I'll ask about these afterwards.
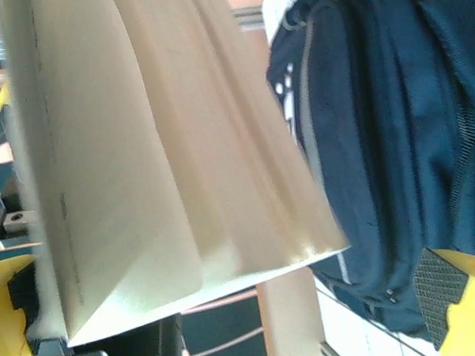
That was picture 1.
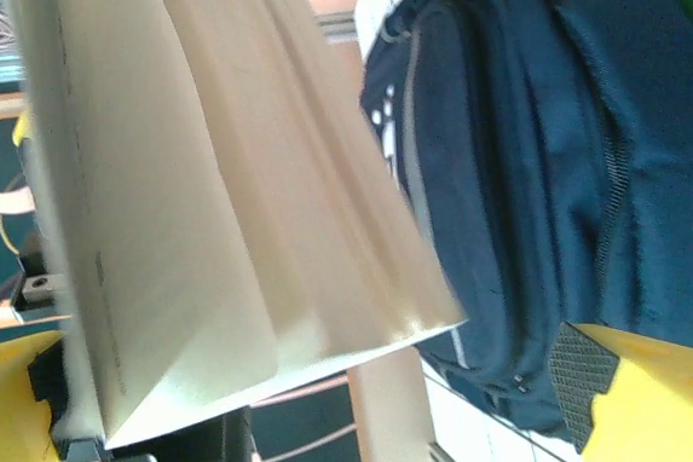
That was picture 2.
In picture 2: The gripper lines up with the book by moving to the left.
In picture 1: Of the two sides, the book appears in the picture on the left.
